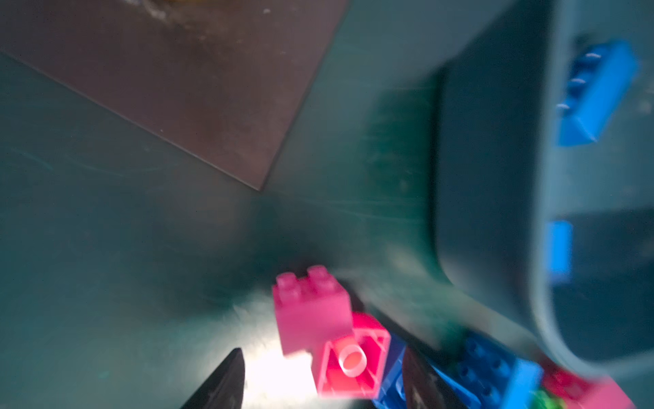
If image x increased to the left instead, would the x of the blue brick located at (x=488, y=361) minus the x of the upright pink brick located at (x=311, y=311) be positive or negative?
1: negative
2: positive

1

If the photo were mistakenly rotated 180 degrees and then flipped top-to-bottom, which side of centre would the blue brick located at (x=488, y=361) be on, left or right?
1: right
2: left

2

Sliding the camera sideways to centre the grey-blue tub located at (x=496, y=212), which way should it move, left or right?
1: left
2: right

2

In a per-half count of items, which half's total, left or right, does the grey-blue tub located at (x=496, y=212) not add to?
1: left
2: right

1

